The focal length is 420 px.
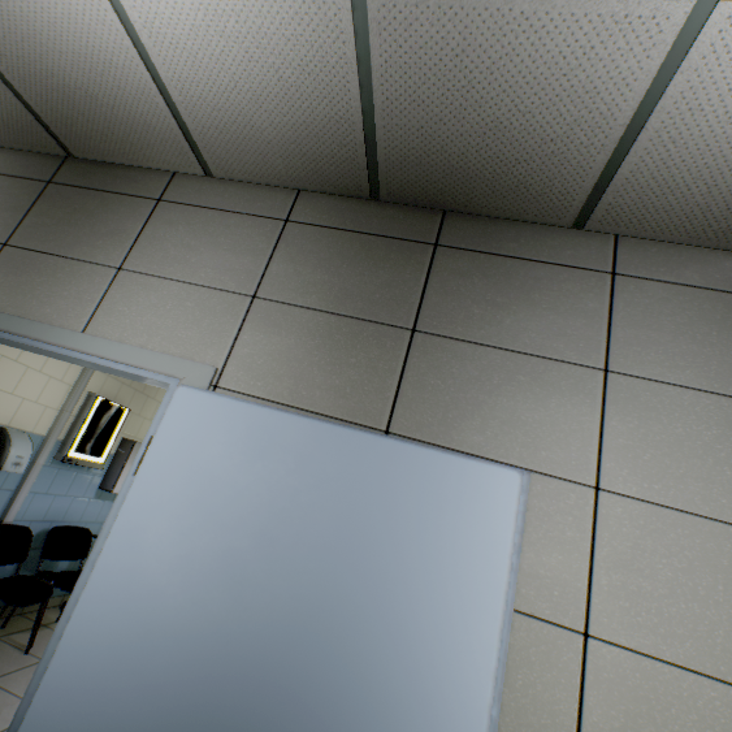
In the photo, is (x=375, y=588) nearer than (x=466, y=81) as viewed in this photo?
Yes

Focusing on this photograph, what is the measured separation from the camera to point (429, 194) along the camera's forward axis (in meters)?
2.06

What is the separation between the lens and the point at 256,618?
4.63 ft

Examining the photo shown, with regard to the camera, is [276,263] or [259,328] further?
[276,263]

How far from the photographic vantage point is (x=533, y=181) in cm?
183

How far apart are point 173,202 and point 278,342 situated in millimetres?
1163

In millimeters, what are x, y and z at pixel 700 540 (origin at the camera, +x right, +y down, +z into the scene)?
(1171, 609, 1547)

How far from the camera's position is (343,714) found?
4.20 feet

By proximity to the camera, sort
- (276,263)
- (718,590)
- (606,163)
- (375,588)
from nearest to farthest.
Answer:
(375,588), (718,590), (606,163), (276,263)

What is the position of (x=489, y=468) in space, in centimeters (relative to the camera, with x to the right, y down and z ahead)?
(42, 35, 147)

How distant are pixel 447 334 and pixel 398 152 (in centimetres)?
86

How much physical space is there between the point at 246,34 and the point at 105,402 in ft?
12.7

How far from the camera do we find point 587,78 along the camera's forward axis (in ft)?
4.58

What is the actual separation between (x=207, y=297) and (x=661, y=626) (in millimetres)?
2250

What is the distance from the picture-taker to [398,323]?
1.94 m

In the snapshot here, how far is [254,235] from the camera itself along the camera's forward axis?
7.21 ft

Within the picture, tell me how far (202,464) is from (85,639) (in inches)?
27.3

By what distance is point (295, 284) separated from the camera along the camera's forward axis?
2.07 m

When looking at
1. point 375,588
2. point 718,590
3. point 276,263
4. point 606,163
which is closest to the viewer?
point 375,588

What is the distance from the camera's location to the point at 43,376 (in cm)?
357

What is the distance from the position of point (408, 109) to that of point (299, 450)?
143cm

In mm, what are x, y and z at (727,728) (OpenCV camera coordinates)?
(1095, 1099, 1364)

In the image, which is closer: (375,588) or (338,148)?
(375,588)
